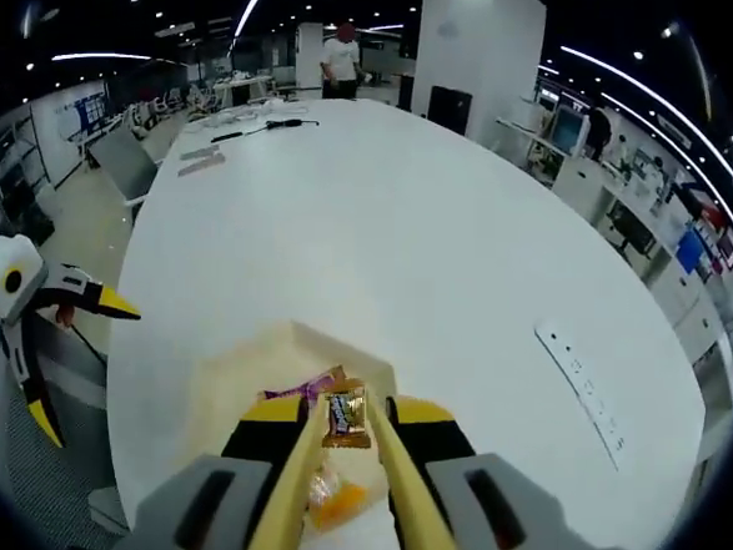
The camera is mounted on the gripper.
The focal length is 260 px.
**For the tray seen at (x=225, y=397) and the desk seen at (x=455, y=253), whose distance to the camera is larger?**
the desk

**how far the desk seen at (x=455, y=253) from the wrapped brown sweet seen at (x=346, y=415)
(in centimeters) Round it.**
approximately 36 cm

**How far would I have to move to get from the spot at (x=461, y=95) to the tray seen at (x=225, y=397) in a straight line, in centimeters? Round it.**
approximately 281 cm

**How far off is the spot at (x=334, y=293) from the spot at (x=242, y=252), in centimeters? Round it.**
approximately 16 cm

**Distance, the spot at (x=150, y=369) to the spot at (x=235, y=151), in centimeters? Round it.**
approximately 69 cm

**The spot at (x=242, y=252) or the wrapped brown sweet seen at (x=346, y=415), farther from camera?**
the spot at (x=242, y=252)

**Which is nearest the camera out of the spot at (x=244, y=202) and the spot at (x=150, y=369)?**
the spot at (x=150, y=369)

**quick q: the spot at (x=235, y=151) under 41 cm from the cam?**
no

